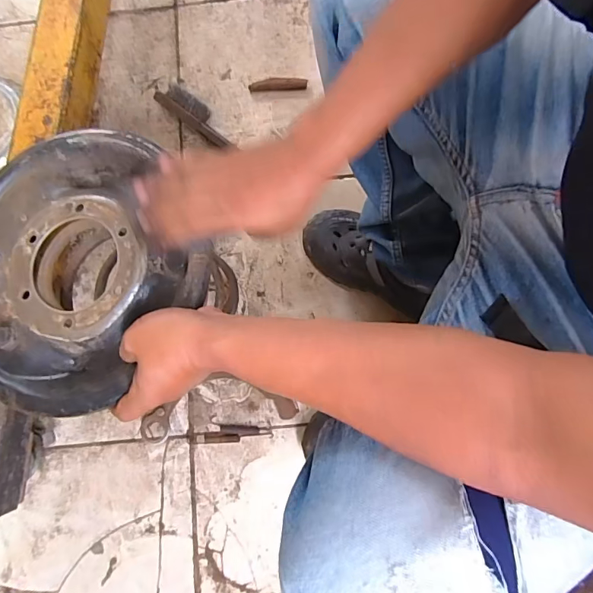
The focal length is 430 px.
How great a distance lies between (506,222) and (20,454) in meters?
0.616

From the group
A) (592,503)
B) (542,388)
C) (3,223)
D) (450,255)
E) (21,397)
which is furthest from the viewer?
(450,255)

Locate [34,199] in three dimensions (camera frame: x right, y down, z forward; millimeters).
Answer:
(-264, -99, 419)

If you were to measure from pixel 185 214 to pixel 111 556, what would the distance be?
1.819ft

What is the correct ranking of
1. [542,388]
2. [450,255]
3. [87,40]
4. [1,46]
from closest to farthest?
[542,388] → [450,255] → [87,40] → [1,46]

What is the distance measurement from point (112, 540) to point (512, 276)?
0.652 metres

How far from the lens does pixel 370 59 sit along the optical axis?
311 mm

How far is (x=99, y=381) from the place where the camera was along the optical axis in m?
0.379

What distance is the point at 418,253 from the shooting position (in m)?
0.540

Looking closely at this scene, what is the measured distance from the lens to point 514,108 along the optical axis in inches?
14.44

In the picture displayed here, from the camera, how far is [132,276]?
1.284 feet

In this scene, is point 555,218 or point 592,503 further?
point 555,218

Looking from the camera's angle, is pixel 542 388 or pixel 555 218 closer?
pixel 542 388

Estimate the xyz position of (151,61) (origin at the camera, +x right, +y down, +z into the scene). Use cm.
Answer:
(-27.9, -45.6, 79.2)

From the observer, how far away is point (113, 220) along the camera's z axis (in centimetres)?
40.4

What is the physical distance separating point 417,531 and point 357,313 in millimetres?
455

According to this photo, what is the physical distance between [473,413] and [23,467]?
0.567m

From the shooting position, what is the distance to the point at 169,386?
34.1cm

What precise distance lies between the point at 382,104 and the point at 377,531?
0.950ft

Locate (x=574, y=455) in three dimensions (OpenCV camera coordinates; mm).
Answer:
(127, 72, 205)

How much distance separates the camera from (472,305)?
347mm

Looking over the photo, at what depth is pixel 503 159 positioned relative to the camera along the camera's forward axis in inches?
14.38

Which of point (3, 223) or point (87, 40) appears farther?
point (87, 40)
